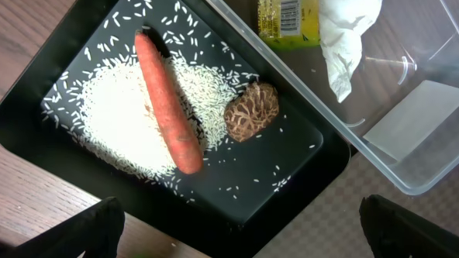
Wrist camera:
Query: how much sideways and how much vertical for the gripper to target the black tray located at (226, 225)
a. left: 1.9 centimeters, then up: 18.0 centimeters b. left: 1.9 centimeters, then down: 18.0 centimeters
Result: b
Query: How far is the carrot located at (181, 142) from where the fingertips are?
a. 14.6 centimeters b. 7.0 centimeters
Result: a
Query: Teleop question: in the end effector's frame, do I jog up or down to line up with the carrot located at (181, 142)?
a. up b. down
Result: b
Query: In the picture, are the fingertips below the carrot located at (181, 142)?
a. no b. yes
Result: b
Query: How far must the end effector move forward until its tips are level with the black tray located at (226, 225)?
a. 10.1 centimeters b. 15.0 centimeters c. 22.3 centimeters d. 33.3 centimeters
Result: b
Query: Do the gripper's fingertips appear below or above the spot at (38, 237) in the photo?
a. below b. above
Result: b
